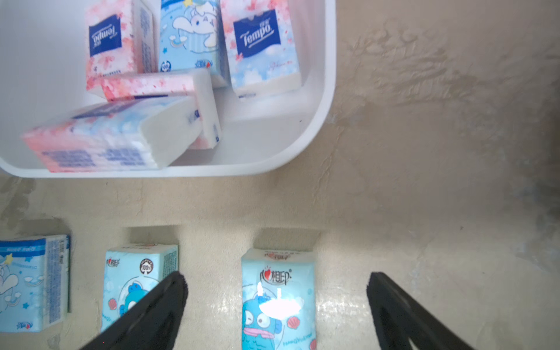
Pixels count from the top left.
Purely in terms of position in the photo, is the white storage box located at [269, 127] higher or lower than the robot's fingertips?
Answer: Higher.
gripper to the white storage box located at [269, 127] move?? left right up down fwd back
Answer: Left 0.8 cm, then up 4.5 cm, then forward 10.7 cm.
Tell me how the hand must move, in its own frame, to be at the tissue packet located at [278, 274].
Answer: Right 0.1 cm, then down 3.1 cm, then forward 3.0 cm.
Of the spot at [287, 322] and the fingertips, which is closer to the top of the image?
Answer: The fingertips.
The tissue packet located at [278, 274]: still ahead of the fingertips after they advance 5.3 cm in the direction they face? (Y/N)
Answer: N.
